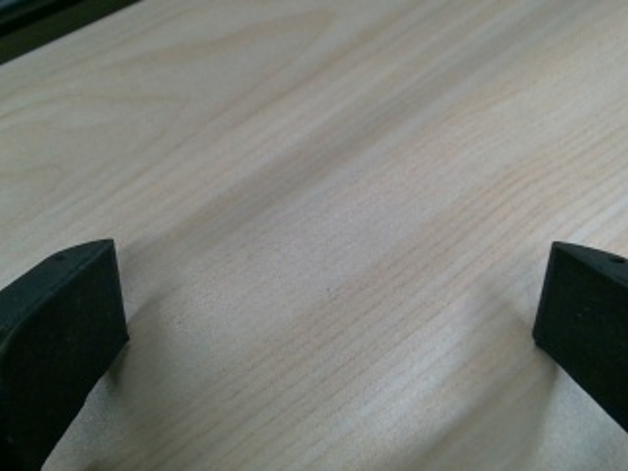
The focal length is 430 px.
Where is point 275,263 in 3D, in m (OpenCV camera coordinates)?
(-0.013, 0.010, 0.145)

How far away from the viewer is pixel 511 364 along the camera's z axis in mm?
135

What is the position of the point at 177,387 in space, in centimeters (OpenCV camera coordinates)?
(-4.1, 4.6, 12.6)

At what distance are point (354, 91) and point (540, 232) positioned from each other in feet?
0.302

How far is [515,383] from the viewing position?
132mm

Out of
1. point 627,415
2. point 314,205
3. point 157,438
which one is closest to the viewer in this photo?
point 627,415

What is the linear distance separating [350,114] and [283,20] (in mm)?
63

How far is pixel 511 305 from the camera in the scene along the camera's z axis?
0.471ft

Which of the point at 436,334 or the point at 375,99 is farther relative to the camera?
the point at 375,99

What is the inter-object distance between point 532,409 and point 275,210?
0.335 ft

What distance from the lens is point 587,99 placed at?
18.8 cm

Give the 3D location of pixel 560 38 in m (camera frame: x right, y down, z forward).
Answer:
(0.116, -0.093, 0.206)

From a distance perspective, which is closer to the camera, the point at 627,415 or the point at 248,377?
the point at 627,415

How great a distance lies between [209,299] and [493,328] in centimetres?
9.2

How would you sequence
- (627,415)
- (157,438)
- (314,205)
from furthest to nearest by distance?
(314,205) → (157,438) → (627,415)

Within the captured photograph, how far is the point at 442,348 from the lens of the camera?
0.136 meters

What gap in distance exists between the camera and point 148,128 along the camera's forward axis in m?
0.166

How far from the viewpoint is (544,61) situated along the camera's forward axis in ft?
0.648

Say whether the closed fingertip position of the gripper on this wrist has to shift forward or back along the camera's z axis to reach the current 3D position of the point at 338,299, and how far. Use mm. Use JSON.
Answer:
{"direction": "forward", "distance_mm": 27}

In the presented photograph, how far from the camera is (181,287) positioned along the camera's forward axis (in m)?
0.139

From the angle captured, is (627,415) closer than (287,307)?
Yes

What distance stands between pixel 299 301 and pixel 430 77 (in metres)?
0.117

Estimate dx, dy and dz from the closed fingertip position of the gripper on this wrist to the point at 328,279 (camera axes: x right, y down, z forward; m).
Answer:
(0.001, 0.007, 0.029)

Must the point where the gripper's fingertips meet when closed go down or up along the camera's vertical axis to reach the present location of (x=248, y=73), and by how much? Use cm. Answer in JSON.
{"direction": "up", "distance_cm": 7.8}

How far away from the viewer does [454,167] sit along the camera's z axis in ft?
0.547

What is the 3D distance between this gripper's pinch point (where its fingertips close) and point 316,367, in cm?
3.7

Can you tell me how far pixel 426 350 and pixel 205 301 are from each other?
0.238ft
